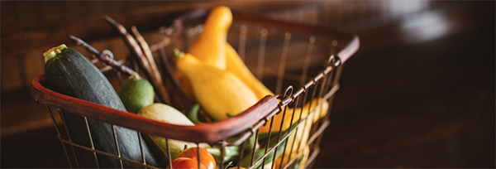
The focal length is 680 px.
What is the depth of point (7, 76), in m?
1.326
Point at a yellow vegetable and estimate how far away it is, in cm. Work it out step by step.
Position in the image: (216, 89)
Edge pixels: (177, 60), (245, 109)
Span in pixels = √((245 - 177)² + (109 - 60)²) = 84 px
Real span ≈ 12.7 cm
Depth = focal length × real span / span in pixels = 680 × 12.7 / 84 = 102.8 cm
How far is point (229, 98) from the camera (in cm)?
101.8
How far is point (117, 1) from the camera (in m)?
1.409
